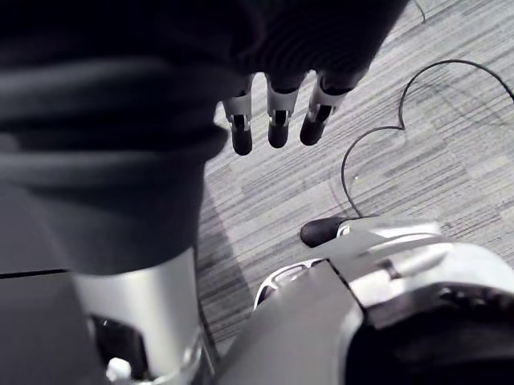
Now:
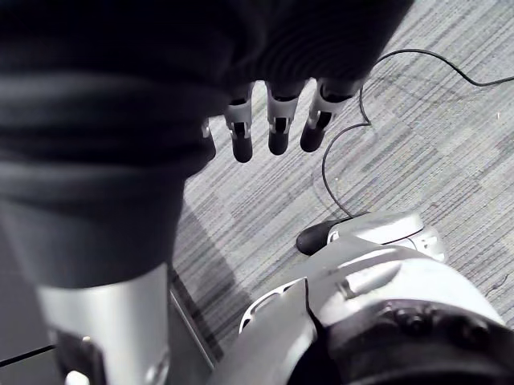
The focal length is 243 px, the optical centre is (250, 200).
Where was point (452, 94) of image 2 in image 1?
[496, 118]
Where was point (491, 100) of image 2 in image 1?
out of view
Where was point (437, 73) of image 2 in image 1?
[487, 93]
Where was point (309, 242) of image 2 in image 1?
[314, 234]
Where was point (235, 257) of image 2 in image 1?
[236, 232]
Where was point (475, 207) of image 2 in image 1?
[488, 236]
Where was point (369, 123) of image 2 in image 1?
[404, 129]
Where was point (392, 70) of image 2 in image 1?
[441, 79]
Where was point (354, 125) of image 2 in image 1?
[388, 126]
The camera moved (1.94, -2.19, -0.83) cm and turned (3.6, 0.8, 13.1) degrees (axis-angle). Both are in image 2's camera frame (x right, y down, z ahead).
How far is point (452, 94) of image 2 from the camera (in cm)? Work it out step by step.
Match in image 1: (496, 118)
Lens distortion: small
Without the rotation = (496, 118) rotated by (-3.6, -0.8, -13.1) degrees = (461, 85)
Shift in x = 461 - 452 = 9 px, too small to triangulate
Depth ~ 56.2 cm
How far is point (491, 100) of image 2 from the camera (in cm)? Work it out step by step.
Match in image 1: out of view, so can't triangulate
Depth ~ 53.4 cm
